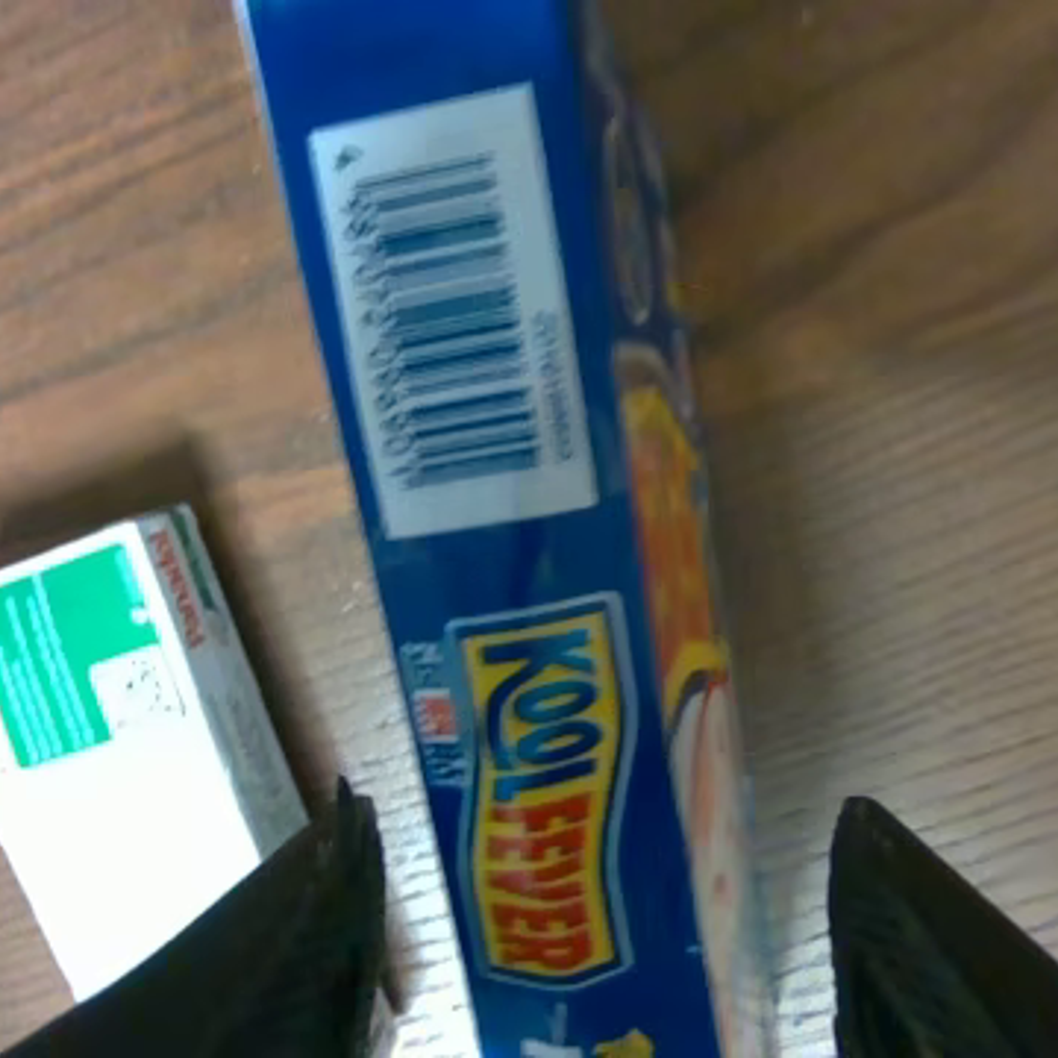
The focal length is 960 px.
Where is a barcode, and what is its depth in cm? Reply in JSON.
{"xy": [433, 180], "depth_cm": 7.4}
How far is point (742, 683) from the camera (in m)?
0.18
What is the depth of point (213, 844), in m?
0.17
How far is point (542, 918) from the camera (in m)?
0.08
